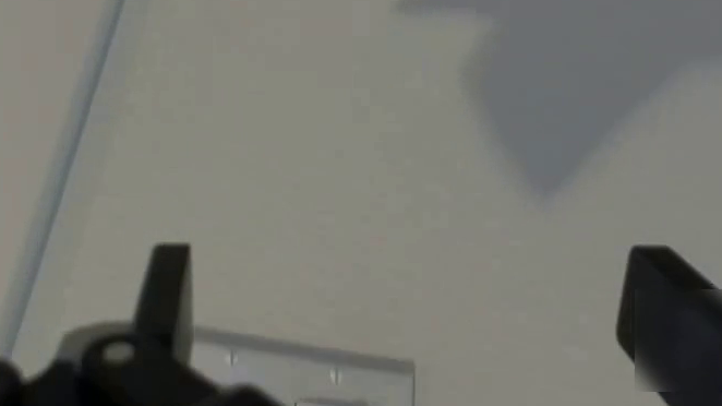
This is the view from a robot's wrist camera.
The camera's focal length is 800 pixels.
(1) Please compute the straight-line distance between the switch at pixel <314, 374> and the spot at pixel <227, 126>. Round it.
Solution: About 15 centimeters, straight-line.
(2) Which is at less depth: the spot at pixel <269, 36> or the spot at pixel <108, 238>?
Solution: The spot at pixel <108, 238>, I think.
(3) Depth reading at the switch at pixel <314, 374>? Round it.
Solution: It's 35 centimeters away.
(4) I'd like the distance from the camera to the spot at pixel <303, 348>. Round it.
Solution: About 36 centimeters from the camera.
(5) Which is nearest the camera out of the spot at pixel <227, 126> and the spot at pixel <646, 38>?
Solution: The spot at pixel <227, 126> is closest.
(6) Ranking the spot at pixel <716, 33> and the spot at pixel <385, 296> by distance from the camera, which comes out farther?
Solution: The spot at pixel <716, 33> is the more distant one.
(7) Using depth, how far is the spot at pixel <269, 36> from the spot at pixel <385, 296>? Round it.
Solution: It's about 18 centimeters.
